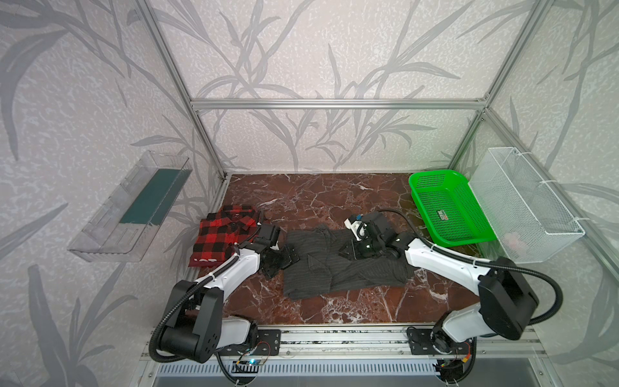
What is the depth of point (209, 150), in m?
1.13
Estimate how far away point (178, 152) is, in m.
0.94
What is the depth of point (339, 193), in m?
1.16
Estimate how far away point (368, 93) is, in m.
0.97
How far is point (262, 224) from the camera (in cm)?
74.7
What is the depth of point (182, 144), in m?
0.96
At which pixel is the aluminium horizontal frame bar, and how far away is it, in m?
(228, 103), 0.958 m
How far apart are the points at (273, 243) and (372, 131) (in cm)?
69.1
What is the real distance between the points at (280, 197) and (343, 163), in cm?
37.1
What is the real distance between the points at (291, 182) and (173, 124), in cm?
54.9
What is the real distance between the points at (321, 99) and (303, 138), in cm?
22.2
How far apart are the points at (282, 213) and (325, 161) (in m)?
0.36
